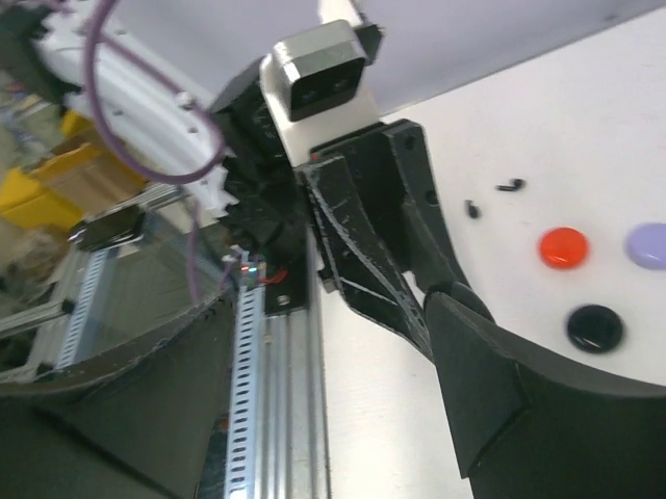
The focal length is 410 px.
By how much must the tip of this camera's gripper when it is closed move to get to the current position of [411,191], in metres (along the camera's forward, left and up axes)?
(0.074, -0.044, 0.051)

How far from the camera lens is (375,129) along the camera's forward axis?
228mm

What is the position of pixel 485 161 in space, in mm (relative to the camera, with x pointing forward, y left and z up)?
(554, -207, 125)

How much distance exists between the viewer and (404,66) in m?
0.711

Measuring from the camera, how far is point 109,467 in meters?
0.068

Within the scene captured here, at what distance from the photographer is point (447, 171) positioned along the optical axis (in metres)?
0.571

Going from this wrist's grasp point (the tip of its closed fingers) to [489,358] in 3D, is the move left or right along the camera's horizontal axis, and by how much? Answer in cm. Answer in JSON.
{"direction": "right", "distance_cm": 3.6}

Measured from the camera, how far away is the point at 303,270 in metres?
0.574

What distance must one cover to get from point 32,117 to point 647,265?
7.235 feet

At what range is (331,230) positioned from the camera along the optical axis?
0.236 meters

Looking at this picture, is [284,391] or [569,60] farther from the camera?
[569,60]

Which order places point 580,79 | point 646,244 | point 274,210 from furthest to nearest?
1. point 580,79
2. point 646,244
3. point 274,210

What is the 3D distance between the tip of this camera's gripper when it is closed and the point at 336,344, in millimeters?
362

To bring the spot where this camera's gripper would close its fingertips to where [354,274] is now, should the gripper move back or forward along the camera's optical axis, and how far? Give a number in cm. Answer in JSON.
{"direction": "forward", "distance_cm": 9.8}

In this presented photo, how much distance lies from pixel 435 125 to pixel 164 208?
0.566 m

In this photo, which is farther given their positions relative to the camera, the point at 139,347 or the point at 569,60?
the point at 569,60

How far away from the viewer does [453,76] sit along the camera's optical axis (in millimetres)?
734

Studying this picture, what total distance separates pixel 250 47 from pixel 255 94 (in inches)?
18.46

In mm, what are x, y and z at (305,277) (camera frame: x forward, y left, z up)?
(568, 41, -35)

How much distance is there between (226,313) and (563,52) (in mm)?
684

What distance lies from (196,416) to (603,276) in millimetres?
441

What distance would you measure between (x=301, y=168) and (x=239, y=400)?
1.282ft

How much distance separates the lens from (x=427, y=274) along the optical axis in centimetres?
23.2

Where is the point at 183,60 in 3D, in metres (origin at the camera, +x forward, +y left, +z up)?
(0.672, 0.252, 0.321)

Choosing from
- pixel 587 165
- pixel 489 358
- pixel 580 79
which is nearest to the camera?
pixel 489 358

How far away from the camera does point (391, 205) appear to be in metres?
0.245

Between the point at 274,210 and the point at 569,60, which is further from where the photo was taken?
the point at 569,60
